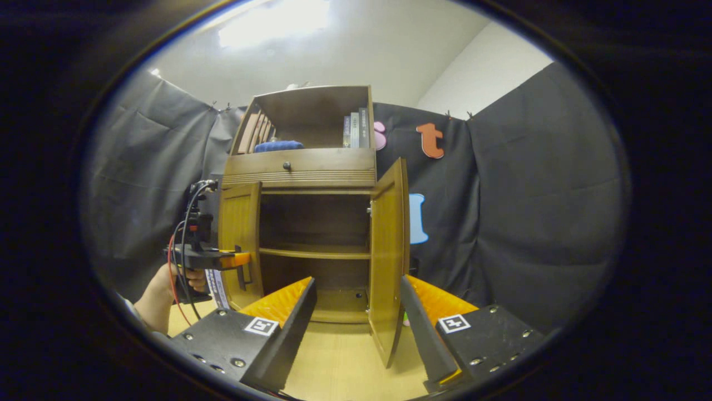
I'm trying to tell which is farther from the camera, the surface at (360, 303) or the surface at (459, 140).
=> The surface at (459, 140) is further away.
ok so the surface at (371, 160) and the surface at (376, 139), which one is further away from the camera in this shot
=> That would be the surface at (376, 139).
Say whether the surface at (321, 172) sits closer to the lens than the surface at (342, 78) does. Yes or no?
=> Yes.
